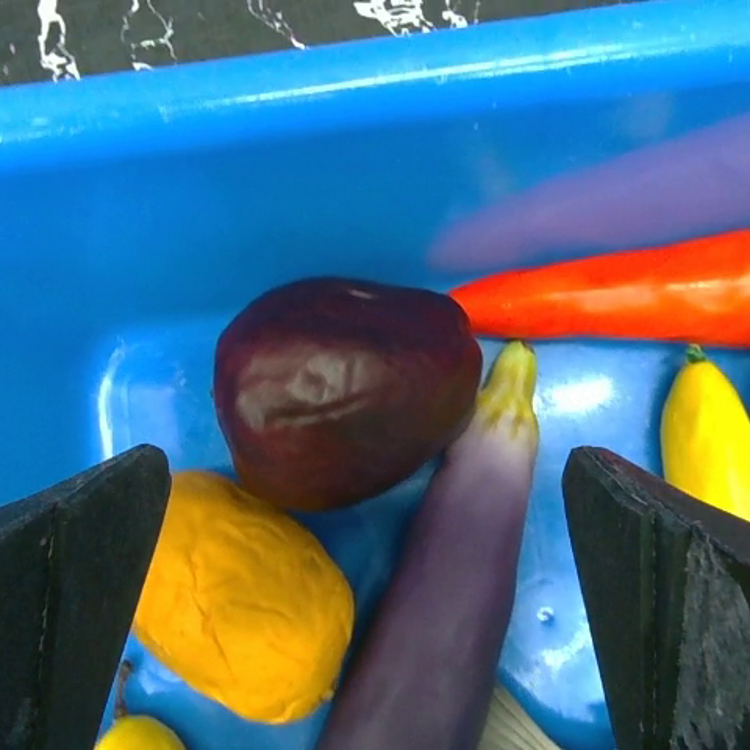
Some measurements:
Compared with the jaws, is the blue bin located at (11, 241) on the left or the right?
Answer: left
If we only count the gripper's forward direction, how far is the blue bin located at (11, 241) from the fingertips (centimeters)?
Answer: 6.1
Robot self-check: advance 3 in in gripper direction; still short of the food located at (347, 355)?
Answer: no
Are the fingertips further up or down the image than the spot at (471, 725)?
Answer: up
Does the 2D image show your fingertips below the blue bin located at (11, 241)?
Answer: yes
